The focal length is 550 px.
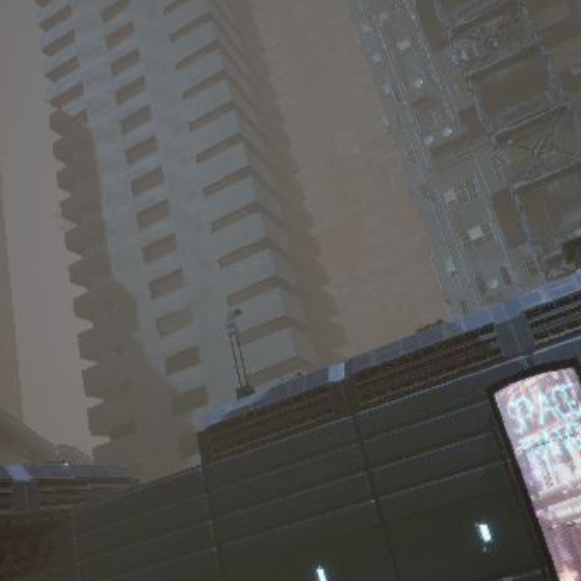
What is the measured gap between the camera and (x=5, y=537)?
1995 cm

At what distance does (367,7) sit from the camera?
45110 mm

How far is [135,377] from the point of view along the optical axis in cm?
4066

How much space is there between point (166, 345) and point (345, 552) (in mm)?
26219

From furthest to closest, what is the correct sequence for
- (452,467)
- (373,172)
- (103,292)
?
(373,172) → (103,292) → (452,467)

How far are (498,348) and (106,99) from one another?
43.7 m

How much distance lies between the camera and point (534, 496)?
1457 centimetres

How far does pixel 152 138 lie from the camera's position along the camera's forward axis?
155 ft

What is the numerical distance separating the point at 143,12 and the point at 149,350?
2961 cm

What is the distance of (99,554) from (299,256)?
2770 cm

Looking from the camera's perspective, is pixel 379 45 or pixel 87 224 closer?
pixel 379 45

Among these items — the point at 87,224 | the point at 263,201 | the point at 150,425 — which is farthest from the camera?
the point at 87,224

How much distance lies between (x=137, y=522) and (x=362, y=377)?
32.7ft

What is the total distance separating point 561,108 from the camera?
29.6 m

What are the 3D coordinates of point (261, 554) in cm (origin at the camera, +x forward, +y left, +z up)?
(1763, 93, -889)

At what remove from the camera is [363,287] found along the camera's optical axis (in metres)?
70.6

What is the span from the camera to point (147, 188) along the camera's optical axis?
46.4 metres

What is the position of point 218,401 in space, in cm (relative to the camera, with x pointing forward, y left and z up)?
(3710, 462, -763)

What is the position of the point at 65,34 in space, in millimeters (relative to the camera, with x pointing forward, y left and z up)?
(55639, 19546, 22407)

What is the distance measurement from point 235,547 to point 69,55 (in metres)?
49.5

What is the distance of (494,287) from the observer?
30759 millimetres

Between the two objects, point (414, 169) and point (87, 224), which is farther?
point (87, 224)

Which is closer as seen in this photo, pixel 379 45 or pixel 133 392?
pixel 133 392
